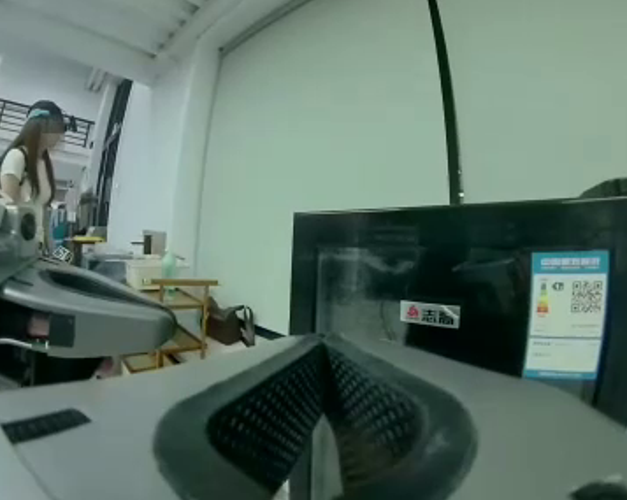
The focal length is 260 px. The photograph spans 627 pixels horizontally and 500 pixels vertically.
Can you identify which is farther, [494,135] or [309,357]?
[494,135]

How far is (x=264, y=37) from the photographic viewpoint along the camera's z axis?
4.728 feet

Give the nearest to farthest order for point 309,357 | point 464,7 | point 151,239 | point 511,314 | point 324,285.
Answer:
point 309,357
point 511,314
point 324,285
point 464,7
point 151,239

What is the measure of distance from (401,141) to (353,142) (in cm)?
22.1

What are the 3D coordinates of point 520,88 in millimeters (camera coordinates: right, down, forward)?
(742, -544, 669)

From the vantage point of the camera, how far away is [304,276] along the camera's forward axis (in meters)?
0.34

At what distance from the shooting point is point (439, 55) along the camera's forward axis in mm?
819

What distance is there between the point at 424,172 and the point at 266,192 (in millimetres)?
854

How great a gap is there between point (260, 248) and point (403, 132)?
0.95 m

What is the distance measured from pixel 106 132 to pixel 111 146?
3.671 feet

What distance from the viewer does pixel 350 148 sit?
1.10m

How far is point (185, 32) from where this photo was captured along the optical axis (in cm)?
164.0

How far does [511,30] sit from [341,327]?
1.21 metres

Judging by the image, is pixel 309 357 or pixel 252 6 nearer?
pixel 309 357

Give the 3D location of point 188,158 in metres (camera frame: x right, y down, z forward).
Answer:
(-0.922, -0.637, 1.766)

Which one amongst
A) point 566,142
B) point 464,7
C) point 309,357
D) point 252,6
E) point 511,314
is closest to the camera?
point 309,357

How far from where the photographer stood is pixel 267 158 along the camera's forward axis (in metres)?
1.42

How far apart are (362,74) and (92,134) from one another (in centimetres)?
668.7

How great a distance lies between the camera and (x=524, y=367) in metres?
0.19

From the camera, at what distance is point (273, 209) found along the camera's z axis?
140.0 cm

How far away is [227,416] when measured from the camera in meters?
0.06

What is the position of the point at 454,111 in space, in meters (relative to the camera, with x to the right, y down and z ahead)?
(0.536, -0.510, 0.832)

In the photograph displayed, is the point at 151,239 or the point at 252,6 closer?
the point at 252,6
